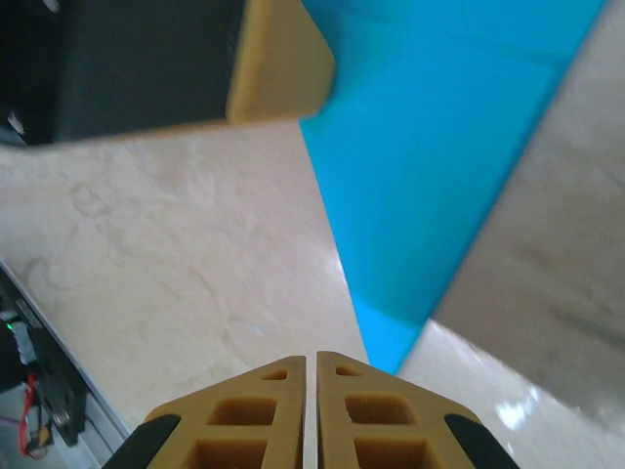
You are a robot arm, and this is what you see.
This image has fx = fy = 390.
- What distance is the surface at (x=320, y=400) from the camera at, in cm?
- 6.9 centimeters
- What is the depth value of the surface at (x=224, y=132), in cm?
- 15.0 centimeters
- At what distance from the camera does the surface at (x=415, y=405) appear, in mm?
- 67 millimeters
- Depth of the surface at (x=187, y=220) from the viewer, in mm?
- 174 millimeters
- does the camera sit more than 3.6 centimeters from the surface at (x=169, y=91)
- yes
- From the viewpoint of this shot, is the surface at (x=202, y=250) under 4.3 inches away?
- no
